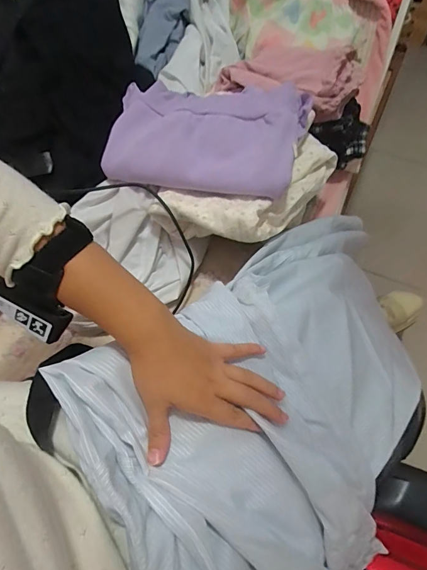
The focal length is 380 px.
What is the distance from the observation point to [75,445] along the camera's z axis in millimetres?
284

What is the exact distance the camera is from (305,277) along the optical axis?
530 mm

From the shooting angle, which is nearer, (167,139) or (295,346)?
(295,346)

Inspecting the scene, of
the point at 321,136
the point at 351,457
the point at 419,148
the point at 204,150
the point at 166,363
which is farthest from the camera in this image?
the point at 419,148

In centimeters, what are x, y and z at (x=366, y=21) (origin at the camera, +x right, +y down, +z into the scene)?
(32.6, -56.0, 82.2)

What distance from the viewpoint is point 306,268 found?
545mm

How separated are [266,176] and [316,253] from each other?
0.493ft

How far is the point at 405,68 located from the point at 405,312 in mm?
1284

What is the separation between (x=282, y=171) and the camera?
19.31 inches

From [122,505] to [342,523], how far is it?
0.207 m

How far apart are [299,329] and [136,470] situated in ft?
0.784

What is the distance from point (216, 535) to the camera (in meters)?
0.299

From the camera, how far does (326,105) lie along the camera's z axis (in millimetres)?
582

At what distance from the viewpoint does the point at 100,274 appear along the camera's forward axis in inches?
12.31

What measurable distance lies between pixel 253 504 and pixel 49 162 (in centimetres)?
56.3

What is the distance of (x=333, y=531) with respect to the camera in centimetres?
33.4

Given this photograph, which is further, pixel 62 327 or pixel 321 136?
pixel 321 136

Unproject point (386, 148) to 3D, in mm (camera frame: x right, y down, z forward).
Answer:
(721, -567, 1583)

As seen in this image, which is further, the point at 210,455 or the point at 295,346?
the point at 295,346

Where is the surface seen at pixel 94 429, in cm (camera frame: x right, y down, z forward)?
(-9.8, 11.9, 31.0)

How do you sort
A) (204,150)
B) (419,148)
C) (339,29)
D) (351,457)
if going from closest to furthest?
1. (351,457)
2. (204,150)
3. (339,29)
4. (419,148)

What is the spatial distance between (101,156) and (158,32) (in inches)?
10.30

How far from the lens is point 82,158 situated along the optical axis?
602 mm
